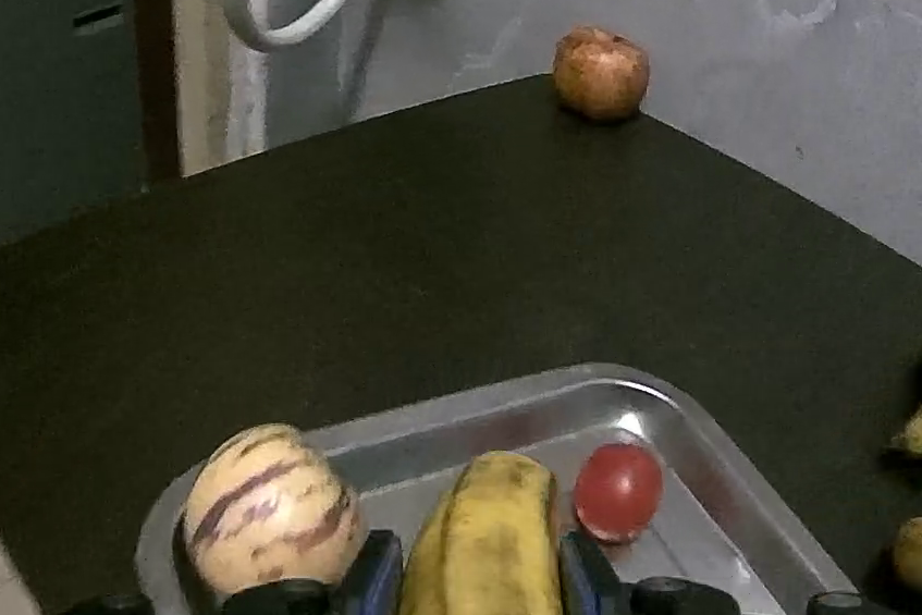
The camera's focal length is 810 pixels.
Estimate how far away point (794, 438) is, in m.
0.321
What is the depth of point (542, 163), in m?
0.465
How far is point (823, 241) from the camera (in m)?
0.454
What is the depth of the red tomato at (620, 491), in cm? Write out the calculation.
True size ~ 2.9 cm
Edges: (586, 460), (651, 520)
Apparent size = sqrt((651 - 586)**2 + (520 - 460)**2) = 88 px
Depth = focal length * true size / apparent size = 810 * 2.9 / 88 = 26.7 cm
